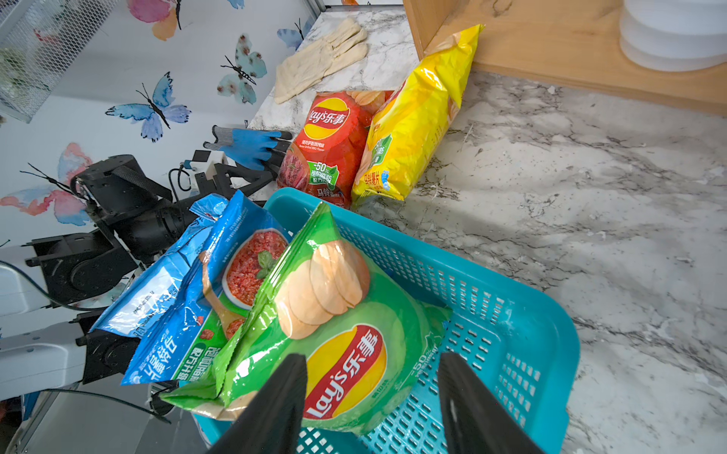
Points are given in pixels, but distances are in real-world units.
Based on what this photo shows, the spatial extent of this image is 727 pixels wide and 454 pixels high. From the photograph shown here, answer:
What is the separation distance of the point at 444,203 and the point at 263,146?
38.9 centimetres

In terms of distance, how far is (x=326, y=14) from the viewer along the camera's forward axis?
2.130 feet

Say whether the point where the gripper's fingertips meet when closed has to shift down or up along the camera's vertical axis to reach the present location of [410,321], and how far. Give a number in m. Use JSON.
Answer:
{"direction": "down", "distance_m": 0.027}

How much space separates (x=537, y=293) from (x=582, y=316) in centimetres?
11.7

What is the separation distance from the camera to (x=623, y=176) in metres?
0.28

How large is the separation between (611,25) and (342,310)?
37.4 cm

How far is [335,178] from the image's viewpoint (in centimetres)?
37.2

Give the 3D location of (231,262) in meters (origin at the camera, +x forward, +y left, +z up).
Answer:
(0.201, 0.106, -0.028)

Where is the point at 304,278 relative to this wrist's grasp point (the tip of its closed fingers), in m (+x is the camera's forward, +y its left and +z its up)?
(0.070, 0.040, 0.018)

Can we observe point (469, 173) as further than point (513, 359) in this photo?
Yes

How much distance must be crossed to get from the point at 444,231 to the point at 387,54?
1.194 ft

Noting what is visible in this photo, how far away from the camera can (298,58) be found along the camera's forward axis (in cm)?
61.8

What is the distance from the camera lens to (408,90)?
28.6cm

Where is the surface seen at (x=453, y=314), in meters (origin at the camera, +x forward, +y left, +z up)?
(0.297, -0.103, -0.098)

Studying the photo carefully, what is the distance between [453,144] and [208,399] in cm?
38.1

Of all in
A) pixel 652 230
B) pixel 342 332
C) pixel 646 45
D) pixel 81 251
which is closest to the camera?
pixel 342 332

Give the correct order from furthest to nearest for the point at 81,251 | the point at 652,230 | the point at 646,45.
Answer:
the point at 81,251
the point at 652,230
the point at 646,45

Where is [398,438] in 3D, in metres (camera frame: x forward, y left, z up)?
(0.279, -0.037, -0.219)

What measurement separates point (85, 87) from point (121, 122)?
66mm

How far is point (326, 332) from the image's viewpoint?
172mm

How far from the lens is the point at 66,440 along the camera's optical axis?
50.8 centimetres

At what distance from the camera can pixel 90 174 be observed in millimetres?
273

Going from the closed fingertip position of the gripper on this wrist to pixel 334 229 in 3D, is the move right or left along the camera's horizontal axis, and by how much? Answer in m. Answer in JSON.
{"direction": "left", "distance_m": 0.021}

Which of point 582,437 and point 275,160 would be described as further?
point 275,160

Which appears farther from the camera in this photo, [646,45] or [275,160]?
[275,160]

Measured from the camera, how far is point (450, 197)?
350 millimetres

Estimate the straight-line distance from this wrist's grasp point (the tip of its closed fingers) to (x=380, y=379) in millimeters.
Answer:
136
